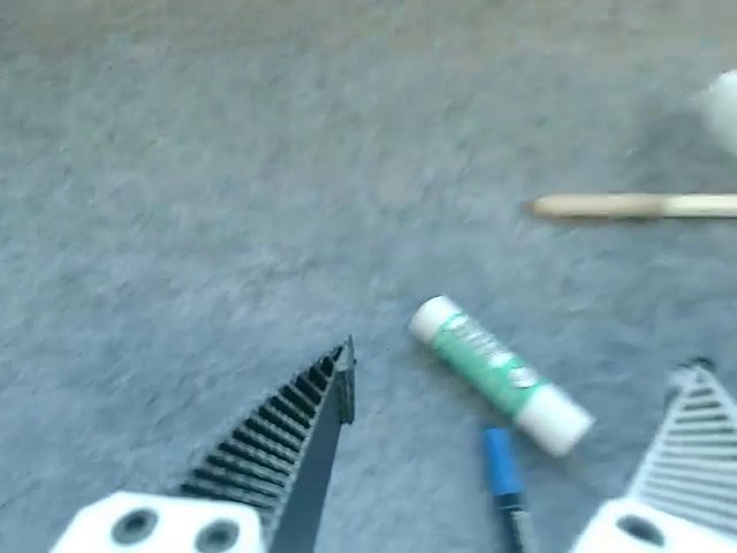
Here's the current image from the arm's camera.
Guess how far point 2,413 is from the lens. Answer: 23.1 cm.
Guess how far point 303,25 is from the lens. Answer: 37.4 cm.
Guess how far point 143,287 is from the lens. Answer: 26.3 cm.
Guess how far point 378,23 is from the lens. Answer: 36.9 cm.
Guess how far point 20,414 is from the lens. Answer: 23.0 cm.
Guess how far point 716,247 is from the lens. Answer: 25.2 cm.
